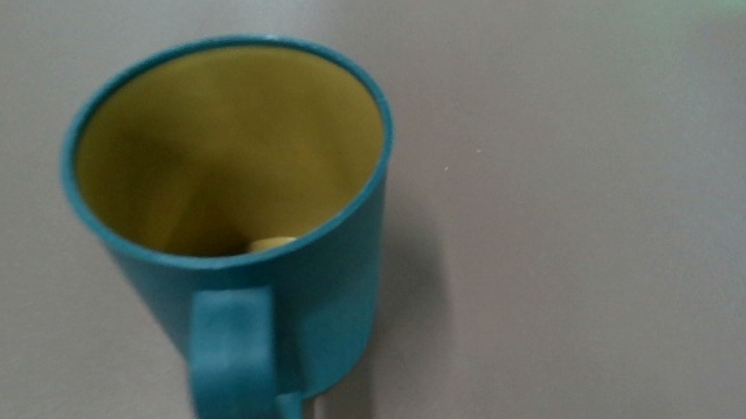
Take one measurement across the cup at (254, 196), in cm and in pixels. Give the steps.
Real span ~ 11.3 cm
Endpoints: (168, 50), (353, 364)
Span in the image = sqrt((353 - 168)**2 + (364 - 50)**2) = 364 px
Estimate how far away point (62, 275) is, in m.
0.218
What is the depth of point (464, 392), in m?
0.188
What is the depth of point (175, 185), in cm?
17.0
